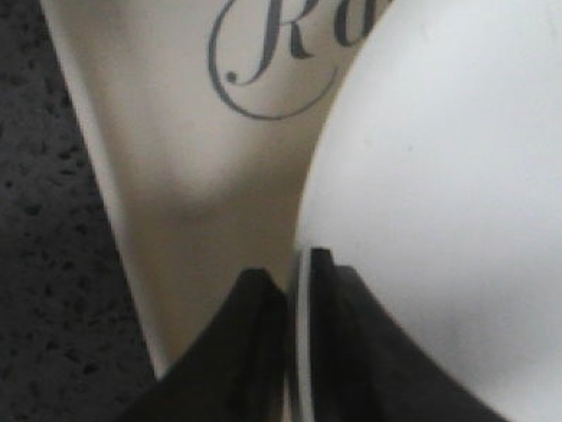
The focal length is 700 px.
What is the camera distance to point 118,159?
0.142 meters

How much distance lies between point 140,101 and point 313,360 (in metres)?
0.064

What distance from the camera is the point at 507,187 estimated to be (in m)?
0.159

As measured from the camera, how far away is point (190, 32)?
0.149 metres

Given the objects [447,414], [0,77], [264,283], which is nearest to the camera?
[447,414]

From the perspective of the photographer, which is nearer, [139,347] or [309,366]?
[309,366]

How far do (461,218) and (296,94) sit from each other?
0.149 feet

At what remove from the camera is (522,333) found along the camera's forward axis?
0.525 feet

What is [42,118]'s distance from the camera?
5.62 inches

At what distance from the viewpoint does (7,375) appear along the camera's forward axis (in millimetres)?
140

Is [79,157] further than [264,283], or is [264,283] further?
[79,157]

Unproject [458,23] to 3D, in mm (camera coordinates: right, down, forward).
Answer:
(39, -41, 153)

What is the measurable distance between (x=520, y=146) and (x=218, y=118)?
6.9cm

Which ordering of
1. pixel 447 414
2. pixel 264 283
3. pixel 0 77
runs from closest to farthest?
pixel 447 414, pixel 264 283, pixel 0 77

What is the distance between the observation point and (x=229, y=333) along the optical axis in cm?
9.7

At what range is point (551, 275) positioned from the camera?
162mm

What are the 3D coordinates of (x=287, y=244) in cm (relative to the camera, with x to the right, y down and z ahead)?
(0.1, 0.7, 15.3)

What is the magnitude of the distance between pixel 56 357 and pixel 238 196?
0.047 m

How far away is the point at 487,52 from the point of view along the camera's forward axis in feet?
0.511

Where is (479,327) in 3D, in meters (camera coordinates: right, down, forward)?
(0.043, 0.025, 0.157)

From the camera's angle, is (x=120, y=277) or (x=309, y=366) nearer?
(x=309, y=366)

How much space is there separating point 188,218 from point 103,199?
1.7cm

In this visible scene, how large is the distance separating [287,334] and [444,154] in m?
0.056
